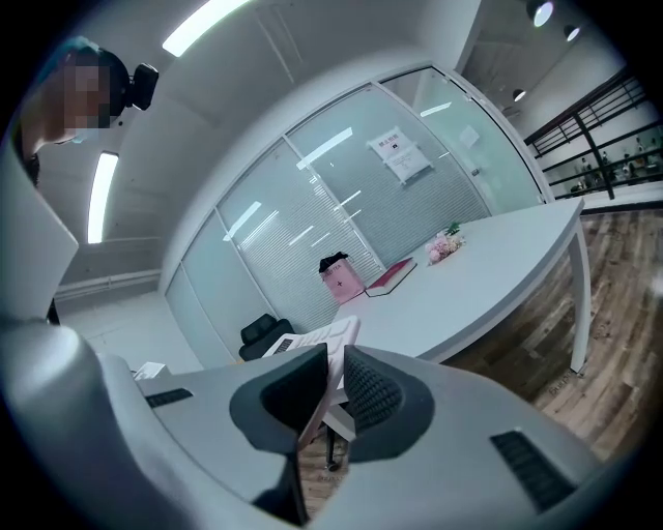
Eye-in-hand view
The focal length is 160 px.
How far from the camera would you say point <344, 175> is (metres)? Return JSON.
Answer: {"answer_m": 1.27}
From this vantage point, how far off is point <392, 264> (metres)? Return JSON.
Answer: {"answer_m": 1.28}
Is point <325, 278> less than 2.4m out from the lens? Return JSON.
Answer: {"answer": true}
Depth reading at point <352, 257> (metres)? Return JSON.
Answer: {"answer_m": 1.33}
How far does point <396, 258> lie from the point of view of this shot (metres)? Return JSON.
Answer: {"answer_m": 1.27}
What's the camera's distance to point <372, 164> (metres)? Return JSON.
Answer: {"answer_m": 1.21}
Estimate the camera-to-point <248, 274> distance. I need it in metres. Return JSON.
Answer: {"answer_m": 1.57}
